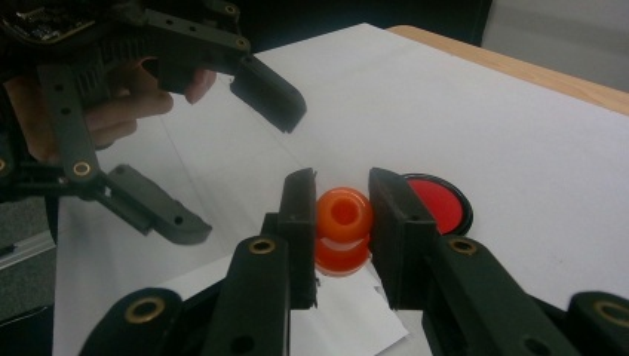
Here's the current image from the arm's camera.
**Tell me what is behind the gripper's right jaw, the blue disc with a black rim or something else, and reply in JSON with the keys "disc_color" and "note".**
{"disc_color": "red", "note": "The disc with the black rim is red, not blue."}

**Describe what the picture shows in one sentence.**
A dark gripper holds a small, rounded orange object above a white surface, with a red disc with a black rim behind it and a hand near another dark gripper at the upper left.

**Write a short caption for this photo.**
Robot gripper holding an orange object

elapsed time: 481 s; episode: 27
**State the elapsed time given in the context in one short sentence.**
The elapsed time is 481 s.

**If you measured from the camera, would the surface at column 528, row 46 or the surface at column 40, row 275 be closer?**
the surface at column 40, row 275

**What's the extra depth of the surface at column 374, row 52 beyond the surface at column 152, row 92?**
around 29.4 cm

**Using depth, how far is the point seen at column 341, row 229 from the surface at column 374, row 52?**
around 44.7 cm

**Between the surface at column 528, row 46 and the surface at column 152, row 92, how far is it?**
around 169.6 cm

